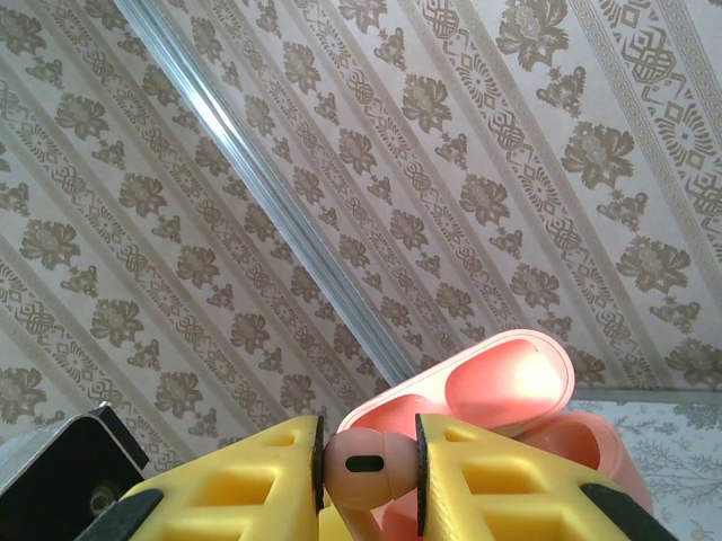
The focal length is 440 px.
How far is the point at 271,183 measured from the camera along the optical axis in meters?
0.77

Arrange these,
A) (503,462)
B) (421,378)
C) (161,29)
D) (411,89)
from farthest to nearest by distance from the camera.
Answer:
(161,29)
(411,89)
(421,378)
(503,462)

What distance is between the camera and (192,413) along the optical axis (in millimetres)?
652

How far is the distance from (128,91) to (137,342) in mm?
390

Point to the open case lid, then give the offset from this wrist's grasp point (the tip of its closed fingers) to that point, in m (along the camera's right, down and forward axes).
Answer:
[502,381], offset (0.031, -0.010, 0.009)

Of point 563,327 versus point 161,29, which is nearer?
point 563,327

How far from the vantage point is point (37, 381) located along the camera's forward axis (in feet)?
1.81

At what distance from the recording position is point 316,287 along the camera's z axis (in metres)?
0.82

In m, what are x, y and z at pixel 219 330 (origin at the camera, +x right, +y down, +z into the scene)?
(-0.230, 0.096, 0.699)

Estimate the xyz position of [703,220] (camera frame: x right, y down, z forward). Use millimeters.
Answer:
(317, -47, 407)

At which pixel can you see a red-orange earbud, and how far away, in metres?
(367,464), 0.083 metres

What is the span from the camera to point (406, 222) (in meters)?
0.65

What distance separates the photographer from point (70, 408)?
56.7 cm

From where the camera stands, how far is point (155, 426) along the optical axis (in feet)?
2.04

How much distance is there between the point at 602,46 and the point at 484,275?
314 mm

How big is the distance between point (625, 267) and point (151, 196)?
0.66 metres

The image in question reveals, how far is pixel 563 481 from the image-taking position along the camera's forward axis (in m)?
0.06

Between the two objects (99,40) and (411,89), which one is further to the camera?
(99,40)

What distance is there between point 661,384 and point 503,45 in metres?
0.44
